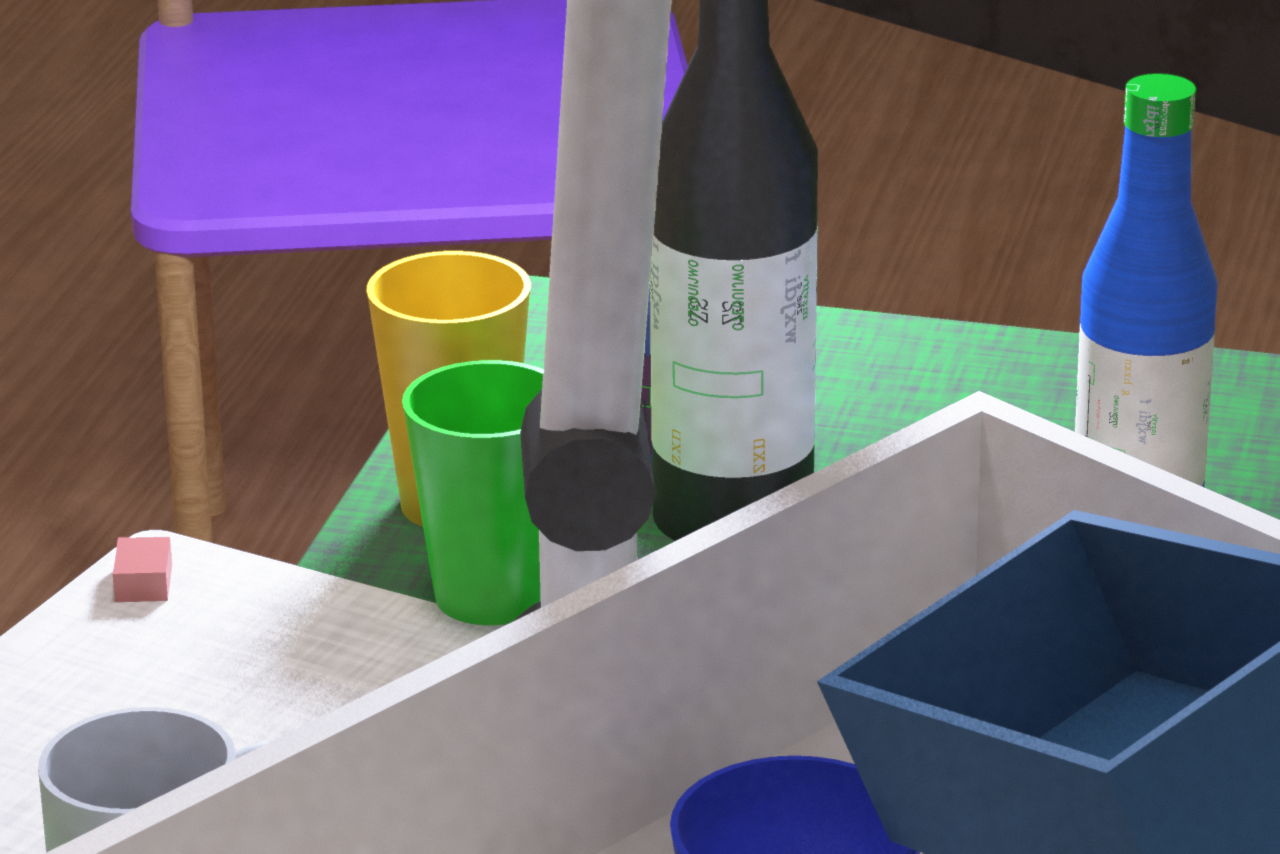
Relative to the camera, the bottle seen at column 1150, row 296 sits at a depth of 1.74 m.
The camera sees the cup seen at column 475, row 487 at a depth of 1.73 m.
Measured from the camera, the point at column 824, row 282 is 3.87 m away.
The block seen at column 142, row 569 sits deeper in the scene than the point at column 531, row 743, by 0.24 m.
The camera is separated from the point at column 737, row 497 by 1.82 m.
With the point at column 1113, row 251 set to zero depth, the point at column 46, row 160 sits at 2.40 m.
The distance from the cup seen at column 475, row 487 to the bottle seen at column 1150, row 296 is 0.31 m.
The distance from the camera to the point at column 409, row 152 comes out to 3.02 m.
